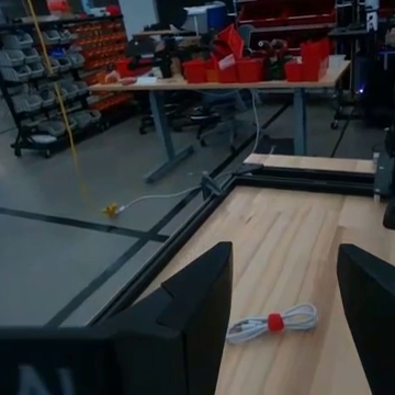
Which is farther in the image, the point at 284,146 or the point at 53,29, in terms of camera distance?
the point at 53,29

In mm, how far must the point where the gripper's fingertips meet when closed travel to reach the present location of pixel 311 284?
441

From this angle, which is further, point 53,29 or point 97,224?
point 53,29

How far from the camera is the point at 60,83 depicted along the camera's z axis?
193.00 inches

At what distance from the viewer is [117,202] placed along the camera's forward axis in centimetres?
313.1

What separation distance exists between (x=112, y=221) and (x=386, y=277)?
286.8 cm

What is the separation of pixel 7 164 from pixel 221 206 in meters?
4.310

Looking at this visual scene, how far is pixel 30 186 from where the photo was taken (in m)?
3.776

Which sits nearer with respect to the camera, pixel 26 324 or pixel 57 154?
pixel 26 324

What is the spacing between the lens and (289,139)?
3.767 meters

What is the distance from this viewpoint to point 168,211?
2.836 metres

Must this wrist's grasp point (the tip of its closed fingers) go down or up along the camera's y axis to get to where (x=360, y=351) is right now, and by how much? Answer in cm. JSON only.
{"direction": "down", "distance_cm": 1.9}

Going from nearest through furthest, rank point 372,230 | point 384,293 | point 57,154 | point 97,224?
point 384,293
point 372,230
point 97,224
point 57,154

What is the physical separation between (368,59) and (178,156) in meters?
2.304

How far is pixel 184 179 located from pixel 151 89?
0.856 metres

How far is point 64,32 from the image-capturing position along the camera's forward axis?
15.956 feet

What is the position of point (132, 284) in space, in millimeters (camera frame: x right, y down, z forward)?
(-97, 134, 566)

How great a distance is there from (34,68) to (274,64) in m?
3.325

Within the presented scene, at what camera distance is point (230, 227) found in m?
0.690

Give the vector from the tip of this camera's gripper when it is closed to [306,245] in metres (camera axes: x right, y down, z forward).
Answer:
(0.160, 0.063, 0.489)

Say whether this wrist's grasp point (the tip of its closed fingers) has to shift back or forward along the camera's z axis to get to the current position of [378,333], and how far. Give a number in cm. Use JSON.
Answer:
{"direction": "back", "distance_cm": 3.2}

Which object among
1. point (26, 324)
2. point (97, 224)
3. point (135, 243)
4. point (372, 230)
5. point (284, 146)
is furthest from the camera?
point (284, 146)

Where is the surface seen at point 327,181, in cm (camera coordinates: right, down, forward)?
(28.8, -3.6, 75.5)

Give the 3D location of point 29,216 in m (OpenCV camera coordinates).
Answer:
(-1.354, 0.159, 3.170)

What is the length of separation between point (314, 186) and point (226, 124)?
3.511m

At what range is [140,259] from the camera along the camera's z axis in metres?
2.345

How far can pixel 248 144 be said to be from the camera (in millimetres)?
3772
